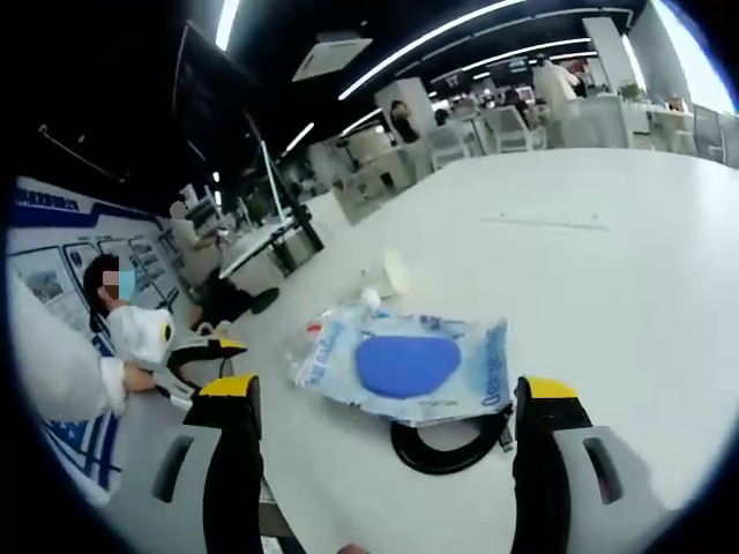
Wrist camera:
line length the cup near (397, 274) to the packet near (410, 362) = 178 mm
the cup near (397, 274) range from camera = 381 mm
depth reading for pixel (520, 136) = 2022 mm
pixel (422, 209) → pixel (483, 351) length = 547 mm
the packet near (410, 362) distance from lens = 224 mm
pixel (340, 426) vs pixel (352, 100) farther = Pixel (352, 100)
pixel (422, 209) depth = 694 mm
